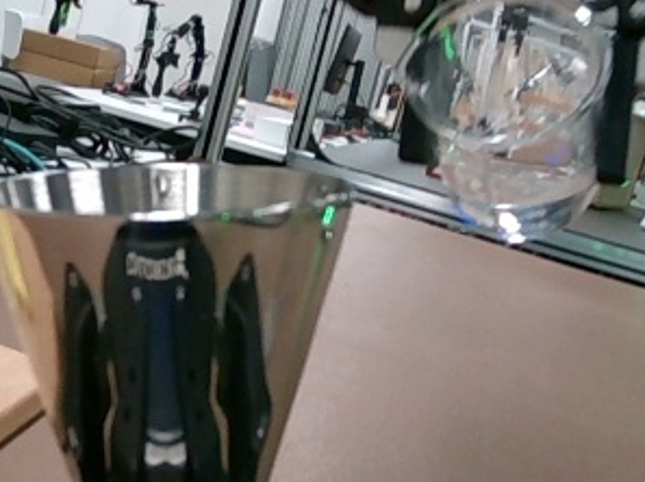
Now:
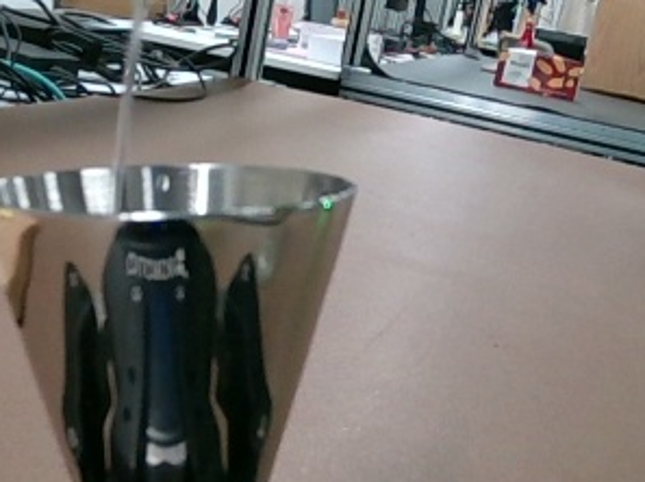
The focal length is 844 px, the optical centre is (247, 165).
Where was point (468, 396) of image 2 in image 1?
[469, 480]
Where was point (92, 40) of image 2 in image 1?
[68, 116]
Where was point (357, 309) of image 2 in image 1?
[362, 399]
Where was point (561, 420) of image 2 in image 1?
out of view
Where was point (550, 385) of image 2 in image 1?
[532, 473]
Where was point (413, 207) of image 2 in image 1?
[385, 301]
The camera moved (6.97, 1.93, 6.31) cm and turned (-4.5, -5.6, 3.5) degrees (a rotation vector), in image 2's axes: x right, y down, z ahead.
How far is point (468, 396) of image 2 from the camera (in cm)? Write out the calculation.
Match in image 1: (469, 480)
Lens distortion: small
Without the rotation = (469, 480) rotated by (4.5, 5.6, -3.5) degrees = (570, 399)
Shift in x = 570 - 468 = 102 px
Pixels from centre = 570 - 247 = 323 px
Depth = (focal length * move right - pixels from centre * move ahead) / shift = (844 * 6.97 - 323 * 6.31) / 102 = (5882.68 - 2038.13) / 102 = 3844.55 / 102 = 37.7 cm
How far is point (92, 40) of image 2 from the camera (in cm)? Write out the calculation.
Match in image 1: (68, 116)
Lens distortion: small
Without the rotation = (68, 116) rotated by (4.5, 5.6, -3.5) degrees = (147, 59)
Shift in x = 147 - 92 = 55 px
Pixels from centre = 147 - 247 = -100 px
Depth = (focal length * move right - pixels from centre * move ahead) / shift = (844 * 6.97 - (-100) * 6.31) / 55 = (5882.68 - (-631)) / 55 = 6513.68 / 55 = 118.4 cm
